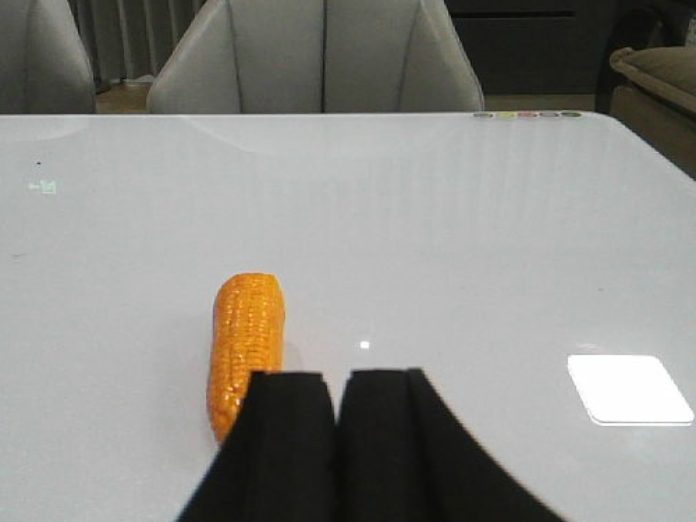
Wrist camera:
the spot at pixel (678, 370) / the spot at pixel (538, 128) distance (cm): 48.3
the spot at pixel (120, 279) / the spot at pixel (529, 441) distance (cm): 31.0
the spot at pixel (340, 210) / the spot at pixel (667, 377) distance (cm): 30.6
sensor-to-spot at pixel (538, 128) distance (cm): 84.5
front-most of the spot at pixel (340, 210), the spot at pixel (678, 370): spot at pixel (678, 370)
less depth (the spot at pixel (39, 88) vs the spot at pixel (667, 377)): spot at pixel (667, 377)
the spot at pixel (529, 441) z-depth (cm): 36.6
